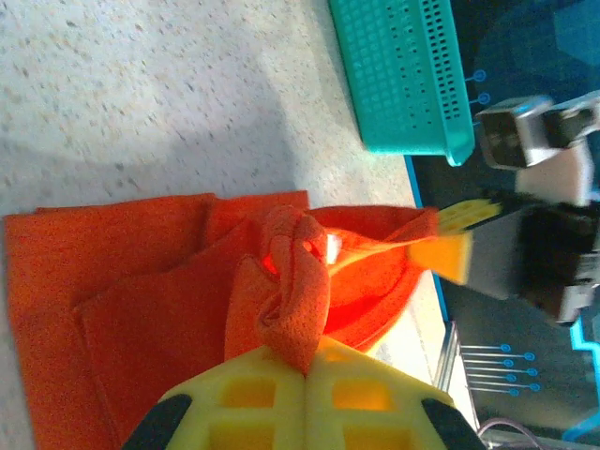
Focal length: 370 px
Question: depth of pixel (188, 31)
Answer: 23.6 centimeters.

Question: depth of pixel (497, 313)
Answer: 70.1 centimeters.

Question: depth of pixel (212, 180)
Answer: 23.7 centimeters.

